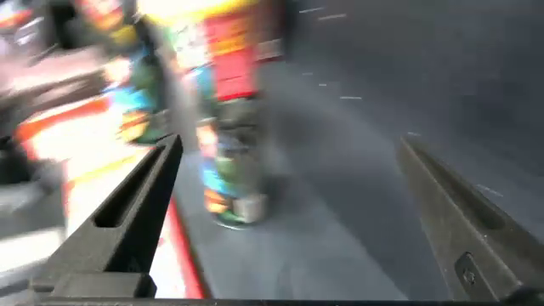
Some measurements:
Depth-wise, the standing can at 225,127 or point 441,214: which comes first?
point 441,214
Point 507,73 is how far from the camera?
approx. 0.253 m
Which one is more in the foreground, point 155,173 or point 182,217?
point 155,173
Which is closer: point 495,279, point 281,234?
point 495,279
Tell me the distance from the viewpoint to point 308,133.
approx. 0.421 m
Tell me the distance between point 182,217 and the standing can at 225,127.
approx. 0.141 m
